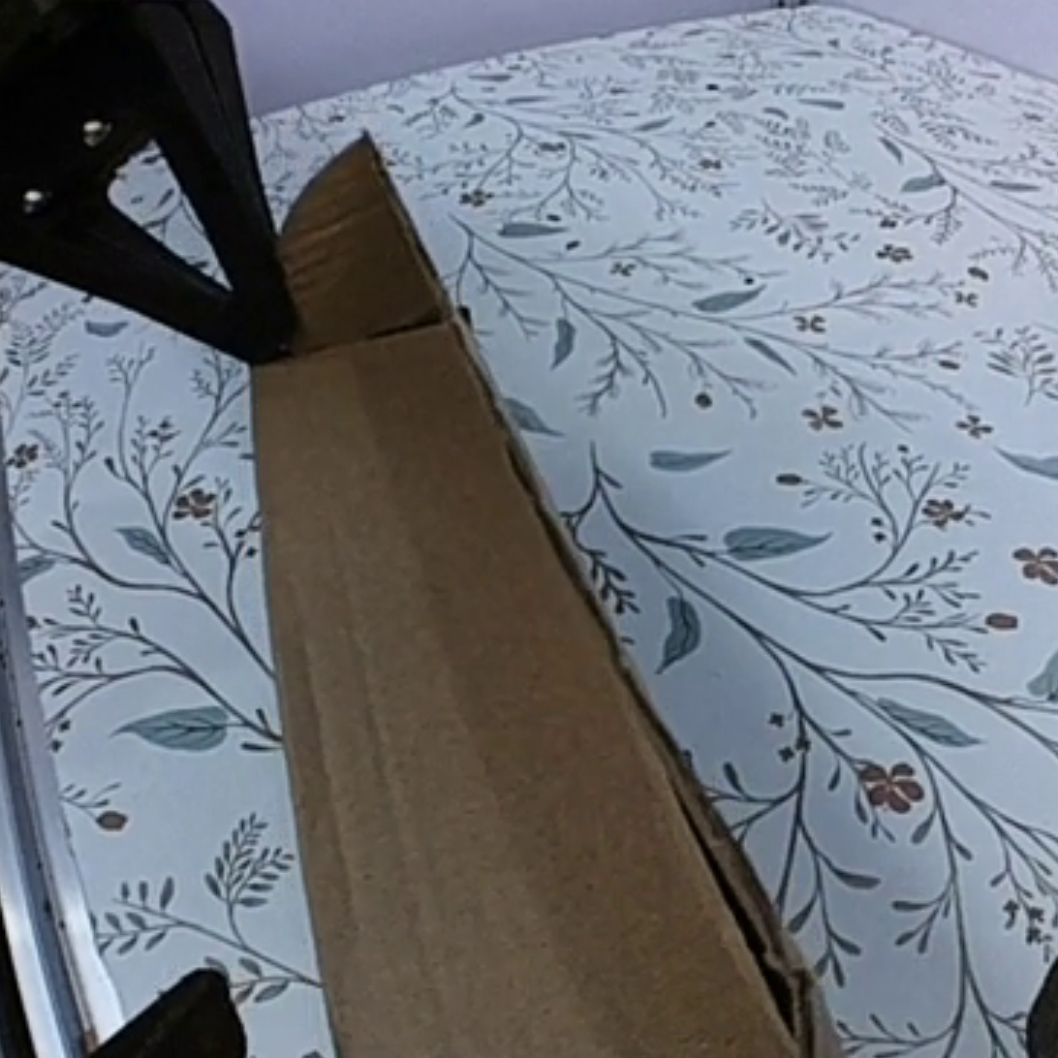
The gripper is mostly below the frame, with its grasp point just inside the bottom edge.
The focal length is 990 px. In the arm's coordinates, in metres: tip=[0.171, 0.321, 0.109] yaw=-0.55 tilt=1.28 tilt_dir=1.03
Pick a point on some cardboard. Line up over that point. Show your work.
Cardboard: at (582, 1030)
Spot straight below the gripper: (635, 1040)
Gap right in the picture ≈ -0.006 m
Gap up in the picture ≈ 0.001 m
Picture right, in the arm's axes = (cos(yaw), sin(yaw)) = (cos(-0.55), sin(-0.55)) = (0.853, -0.523)
Picture up, in the arm's axes = (-sin(yaw), cos(yaw)) = (0.523, 0.853)
Move = gap right * picture right + gap up * picture up = -0.006 * (0.853, -0.523) + 0.001 * (0.523, 0.853) = (-0.005, 0.004) m
Goal = tip + move = (0.171, 0.321) + (-0.005, 0.004) = (0.166, 0.325) m
Length of the move = sqrt((-0.005)^2 + 0.004^2) = 0.006 m
Lined up before the move (within 0.02 m)? 0.006 < 0.02, so yes
